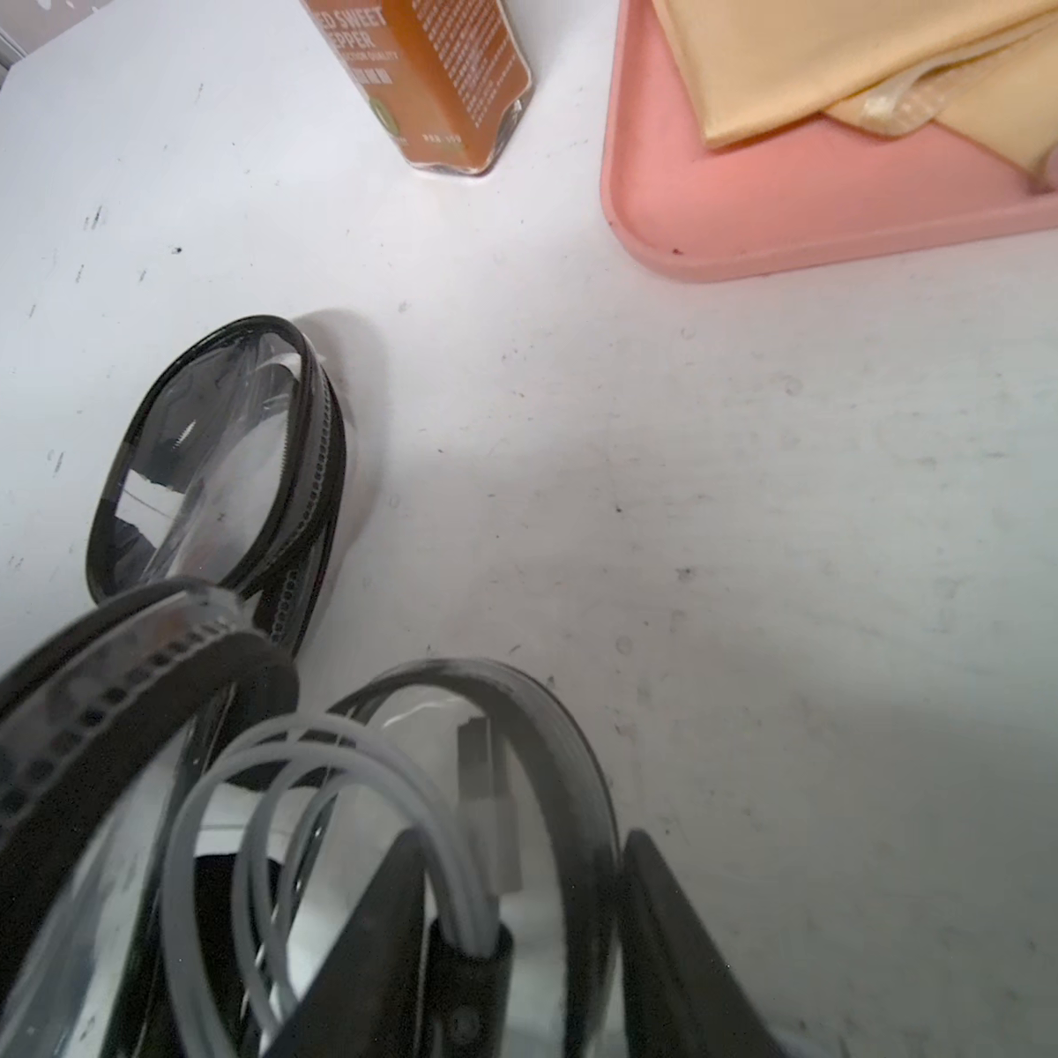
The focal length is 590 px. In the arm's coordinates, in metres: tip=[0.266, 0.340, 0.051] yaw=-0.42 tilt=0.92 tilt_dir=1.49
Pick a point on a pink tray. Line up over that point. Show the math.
Pink tray: at (815, 196)
Going straight down, the gripper lands at: (522, 861)
Error right in the image ~ 0.067 m
Error up in the image ~ 0.142 m
Image right, in the arm's axes = (cos(yaw), sin(yaw)) = (cos(-0.42), sin(-0.42)) = (0.913, -0.408)
Image up, in the arm's axes = (-sin(yaw), cos(yaw)) = (0.408, 0.913)
Move = error right * image right + error up * image up = 0.067 * (0.913, -0.408) + 0.142 * (0.408, 0.913) = (0.119, 0.102) m
Goal = tip + move = (0.266, 0.340) + (0.119, 0.102) = (0.385, 0.442) m
Length of the move = sqrt(0.119**2 + 0.102**2) = 0.157 m
Lined up to begin with (within 0.02 m)? 0.157 >= 0.02, so no
